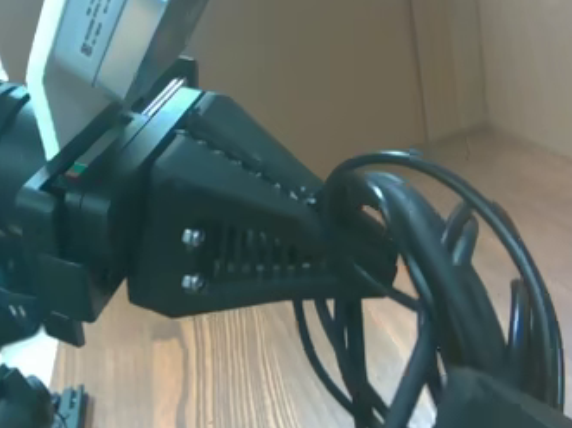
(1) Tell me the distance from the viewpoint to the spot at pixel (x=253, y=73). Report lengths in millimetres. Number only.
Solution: 927
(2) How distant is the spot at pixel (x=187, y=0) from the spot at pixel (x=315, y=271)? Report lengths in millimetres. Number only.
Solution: 91
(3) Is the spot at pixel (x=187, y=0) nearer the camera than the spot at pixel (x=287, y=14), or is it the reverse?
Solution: spot at pixel (x=187, y=0)
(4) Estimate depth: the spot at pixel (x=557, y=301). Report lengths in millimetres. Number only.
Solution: 652
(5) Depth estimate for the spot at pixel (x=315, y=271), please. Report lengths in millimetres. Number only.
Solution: 180
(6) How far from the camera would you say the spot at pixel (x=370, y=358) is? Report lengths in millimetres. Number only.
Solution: 631
